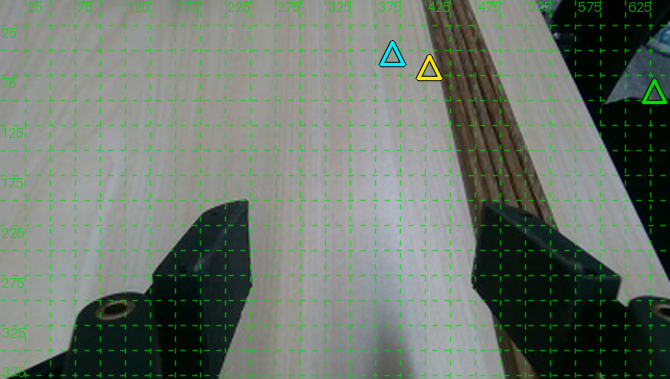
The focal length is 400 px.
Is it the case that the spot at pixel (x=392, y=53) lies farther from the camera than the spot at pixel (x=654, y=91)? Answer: No.
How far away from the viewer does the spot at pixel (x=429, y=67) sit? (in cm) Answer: 21.7 centimetres or so.
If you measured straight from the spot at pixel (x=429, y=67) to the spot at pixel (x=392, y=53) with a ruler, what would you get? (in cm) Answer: About 2.2 centimetres apart.
